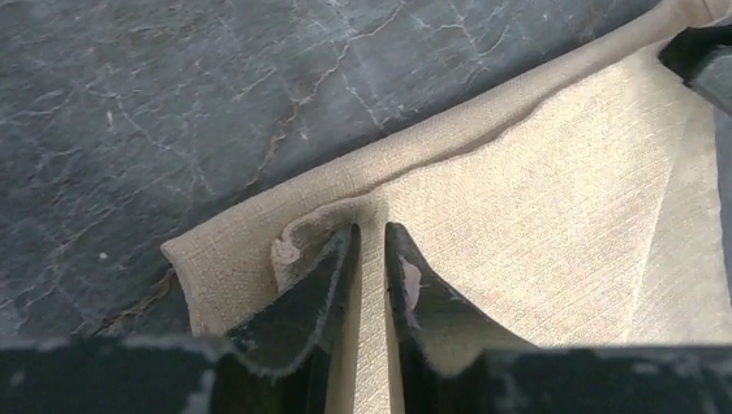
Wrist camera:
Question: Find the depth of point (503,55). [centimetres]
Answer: 18.6 cm

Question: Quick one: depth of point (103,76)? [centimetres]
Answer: 11.7 cm

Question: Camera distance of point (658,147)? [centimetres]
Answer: 22.6 cm

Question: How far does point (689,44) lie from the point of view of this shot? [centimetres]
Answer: 19.5 cm

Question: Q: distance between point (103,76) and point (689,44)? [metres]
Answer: 0.190 m

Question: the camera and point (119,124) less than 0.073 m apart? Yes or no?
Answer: no

